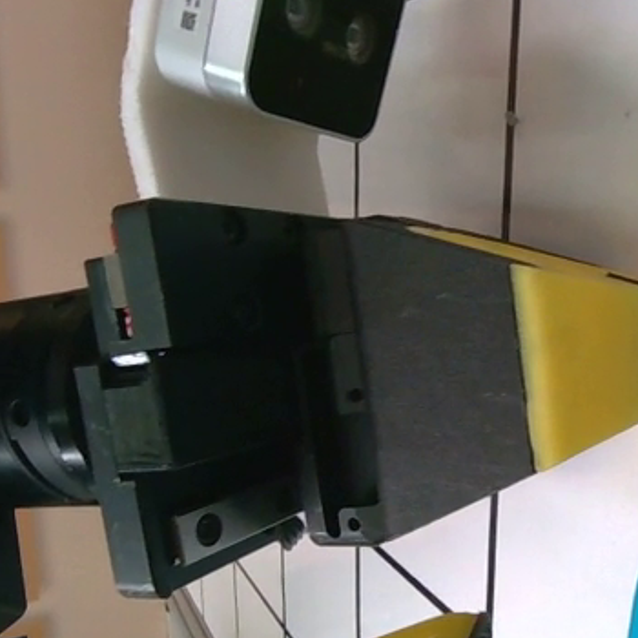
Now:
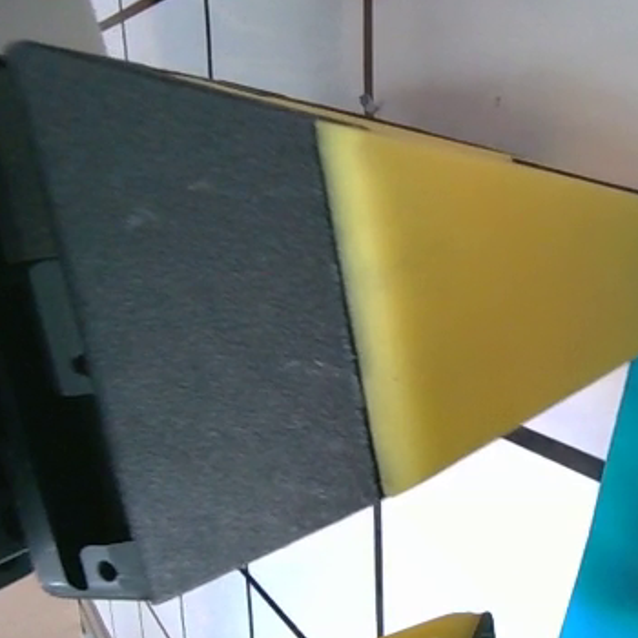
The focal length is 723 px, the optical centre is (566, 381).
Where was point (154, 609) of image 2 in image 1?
[252, 583]
